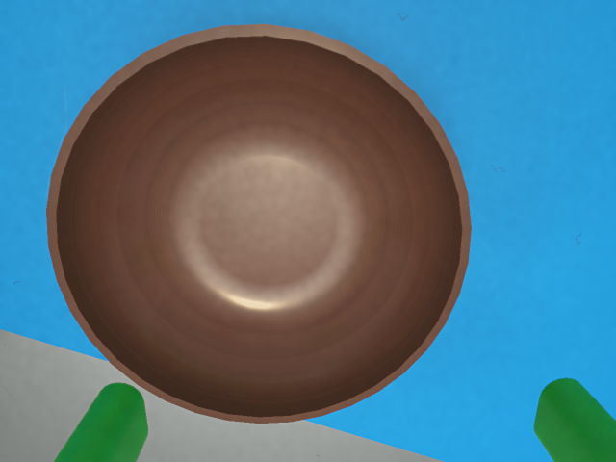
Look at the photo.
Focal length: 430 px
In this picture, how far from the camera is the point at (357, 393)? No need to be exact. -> I'd estimate 159mm.
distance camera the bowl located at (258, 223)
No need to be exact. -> Depth: 172mm.
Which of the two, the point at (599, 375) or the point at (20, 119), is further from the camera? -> The point at (599, 375) is farther.
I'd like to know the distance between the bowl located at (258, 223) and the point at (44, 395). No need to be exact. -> My estimate is 132mm.
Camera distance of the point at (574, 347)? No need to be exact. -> The depth is 198mm.
